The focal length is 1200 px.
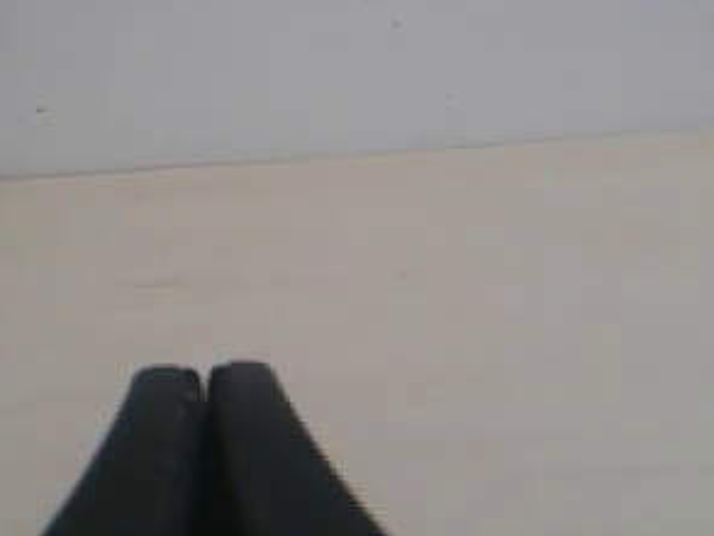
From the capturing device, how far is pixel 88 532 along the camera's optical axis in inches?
3.39

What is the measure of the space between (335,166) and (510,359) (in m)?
0.215

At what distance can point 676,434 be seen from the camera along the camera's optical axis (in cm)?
46.4

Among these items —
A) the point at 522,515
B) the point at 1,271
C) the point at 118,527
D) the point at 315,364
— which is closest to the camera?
the point at 118,527

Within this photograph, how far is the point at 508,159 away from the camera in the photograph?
0.690 meters

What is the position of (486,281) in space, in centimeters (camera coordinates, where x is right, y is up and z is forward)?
(5.8, -0.5, 56.5)

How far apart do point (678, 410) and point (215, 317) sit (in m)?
0.192

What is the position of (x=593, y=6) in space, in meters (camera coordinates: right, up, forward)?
(0.131, 0.147, 0.684)

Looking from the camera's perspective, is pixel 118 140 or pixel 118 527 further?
pixel 118 140

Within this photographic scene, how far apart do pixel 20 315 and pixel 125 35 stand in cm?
18.8

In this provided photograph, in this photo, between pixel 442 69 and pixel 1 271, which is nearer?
pixel 1 271

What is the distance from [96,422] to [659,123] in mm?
411

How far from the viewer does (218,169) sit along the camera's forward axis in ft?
2.255

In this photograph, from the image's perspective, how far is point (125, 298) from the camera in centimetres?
55.6

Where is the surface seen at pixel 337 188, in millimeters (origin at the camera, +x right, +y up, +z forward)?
(-10, 43, 657)

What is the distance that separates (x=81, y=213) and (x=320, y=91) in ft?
0.502

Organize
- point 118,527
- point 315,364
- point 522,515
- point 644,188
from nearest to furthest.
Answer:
1. point 118,527
2. point 522,515
3. point 315,364
4. point 644,188

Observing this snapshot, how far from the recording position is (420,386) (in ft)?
1.598

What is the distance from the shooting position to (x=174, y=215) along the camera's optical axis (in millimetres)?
632

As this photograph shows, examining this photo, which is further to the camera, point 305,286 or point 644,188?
point 644,188

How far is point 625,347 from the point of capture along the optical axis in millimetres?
515

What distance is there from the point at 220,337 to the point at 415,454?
113 mm

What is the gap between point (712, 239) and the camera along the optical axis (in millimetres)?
599
